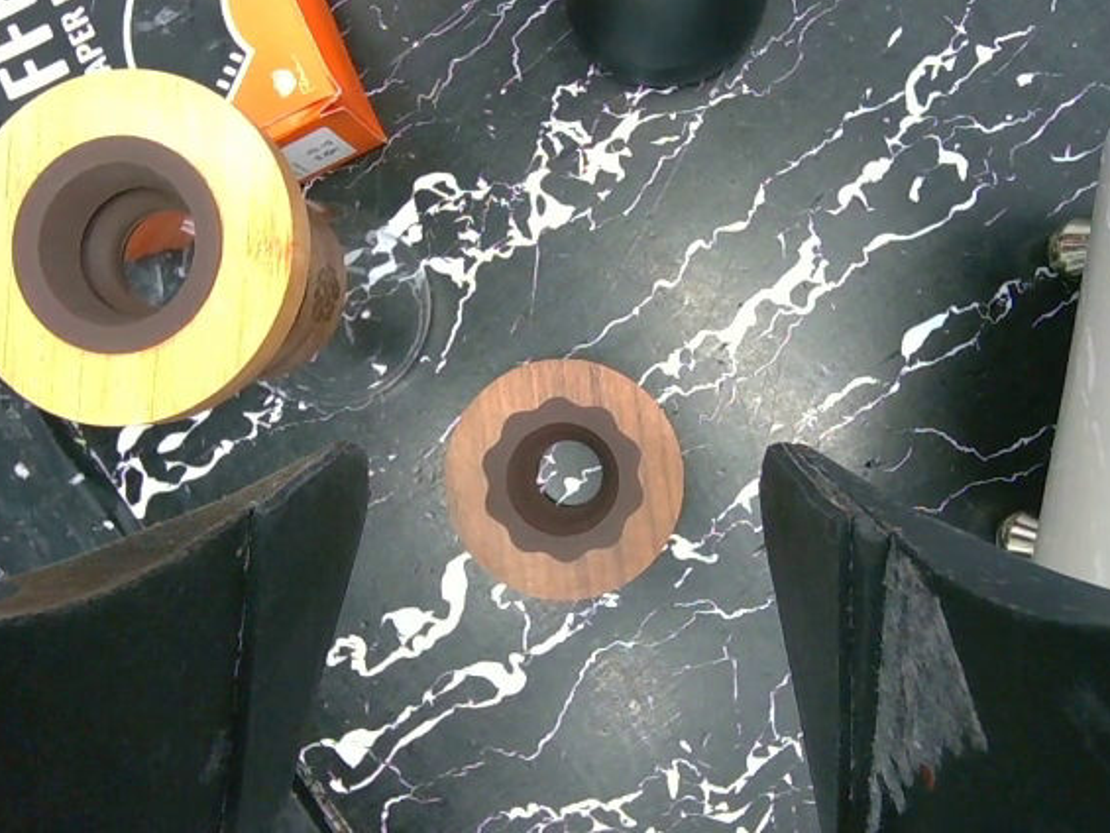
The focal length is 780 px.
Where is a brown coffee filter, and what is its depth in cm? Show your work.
Pixel: (120, 166)
Opposite edges: (159, 73), (159, 419)
Size in pixels = 419 - 73 = 346 px
Real size: about 9.6 cm
Distance from the camera = focal length * real size / size in pixels = 780 * 9.6 / 346 = 21.6 cm
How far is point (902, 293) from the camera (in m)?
0.338
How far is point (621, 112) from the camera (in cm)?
35.0
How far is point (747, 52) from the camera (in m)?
0.347
